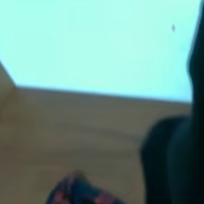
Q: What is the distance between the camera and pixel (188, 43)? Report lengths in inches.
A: Approximately 23.3 inches.
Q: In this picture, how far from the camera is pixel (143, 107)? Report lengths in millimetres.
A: Maybe 723 millimetres.
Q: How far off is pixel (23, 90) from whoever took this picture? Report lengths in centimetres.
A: That's 84.1 centimetres.
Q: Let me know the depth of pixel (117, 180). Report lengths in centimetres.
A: Close to 64.3 centimetres.
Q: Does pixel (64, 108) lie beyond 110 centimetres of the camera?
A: No
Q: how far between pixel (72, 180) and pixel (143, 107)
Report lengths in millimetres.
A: They're about 181 millimetres apart.
